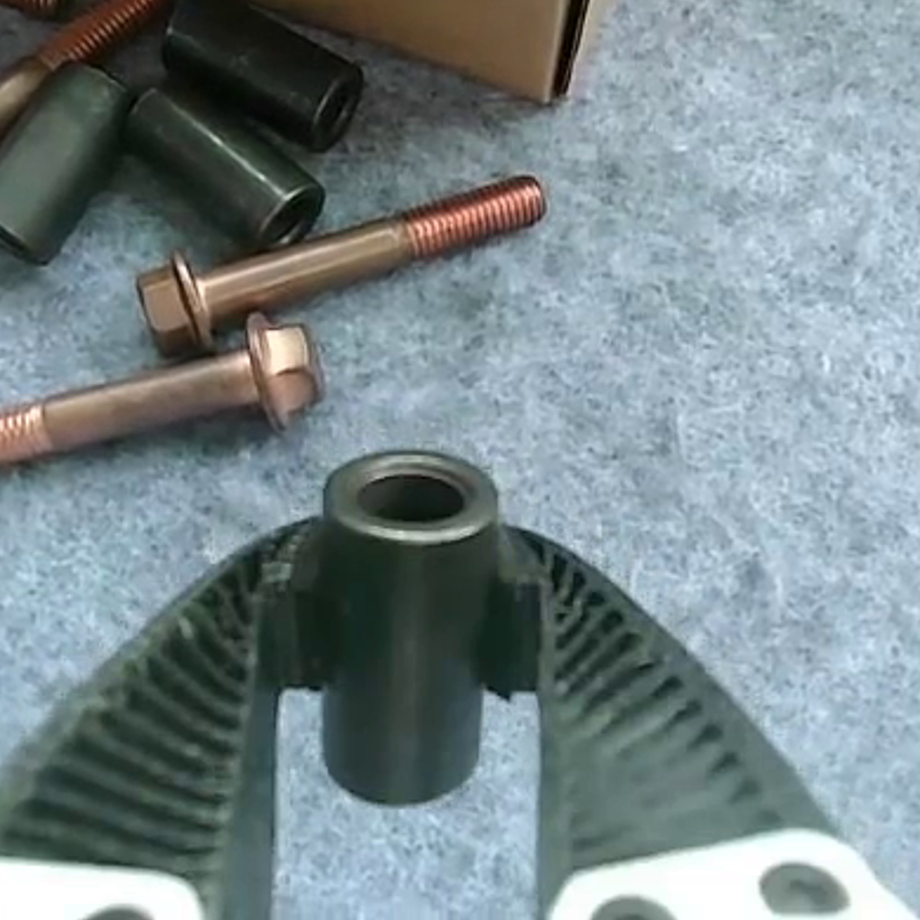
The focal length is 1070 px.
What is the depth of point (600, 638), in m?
0.10
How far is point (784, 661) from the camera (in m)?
0.18
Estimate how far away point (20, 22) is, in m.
0.21
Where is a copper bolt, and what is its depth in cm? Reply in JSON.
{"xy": [189, 307], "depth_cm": 17.8}
